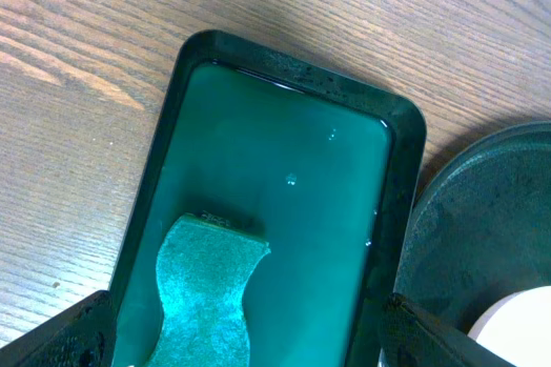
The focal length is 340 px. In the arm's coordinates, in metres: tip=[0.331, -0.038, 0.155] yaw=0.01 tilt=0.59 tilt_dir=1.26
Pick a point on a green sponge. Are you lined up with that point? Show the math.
Green sponge: pixel (209, 256)
Spot straight below the gripper: (203, 260)
Offset right in the picture ≈ 0.004 m
Offset up in the picture ≈ 0.002 m
Picture right, in the arm's axes = (cos(yaw), sin(yaw)) = (cos(0.01), sin(0.01)) = (1.000, 0.010)
Picture up, in the arm's axes = (-sin(yaw), cos(yaw)) = (-0.010, 1.000)
Move = offset right * picture right + offset up * picture up = 0.004 * (1.000, 0.010) + 0.002 * (-0.010, 1.000) = (0.004, 0.002) m
New position = tip + move = (0.331, -0.038) + (0.004, 0.002) = (0.335, -0.036) m
Length of the move = sqrt(0.004^2 + 0.002^2) = 0.004 m
Lined up (within 0.02 m)? 0.004 < 0.02, so yes
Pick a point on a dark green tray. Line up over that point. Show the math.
Dark green tray: pixel (205, 185)
Spot straight below the gripper: (203, 260)
Offset right in the picture ≈ 0.003 m
Offset up in the picture ≈ 0.052 m
Picture right, in the arm's axes = (cos(yaw), sin(yaw)) = (cos(0.01), sin(0.01)) = (1.000, 0.010)
Picture up, in the arm's axes = (-sin(yaw), cos(yaw)) = (-0.010, 1.000)
Move = offset right * picture right + offset up * picture up = 0.003 * (1.000, 0.010) + 0.052 * (-0.010, 1.000) = (0.002, 0.052) m
New position = tip + move = (0.331, -0.038) + (0.002, 0.052) = (0.333, 0.014) m
Length of the move = sqrt(0.002^2 + 0.052^2) = 0.052 m
Lined up before the move (within 0.02 m)? 0.052 >= 0.02, so no
